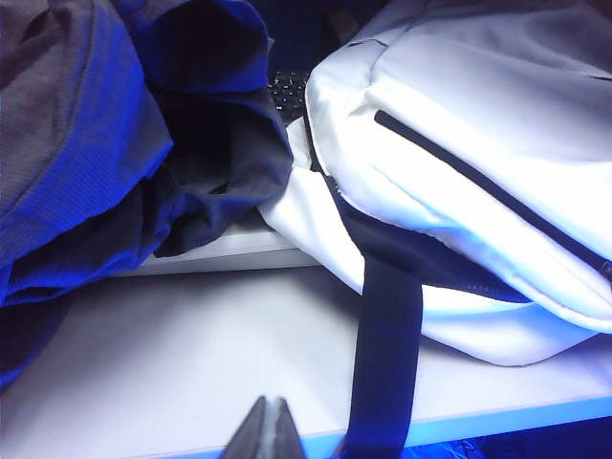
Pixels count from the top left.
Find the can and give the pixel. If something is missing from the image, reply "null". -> null
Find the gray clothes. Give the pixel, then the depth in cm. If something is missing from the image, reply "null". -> 116,143, 18.9 cm
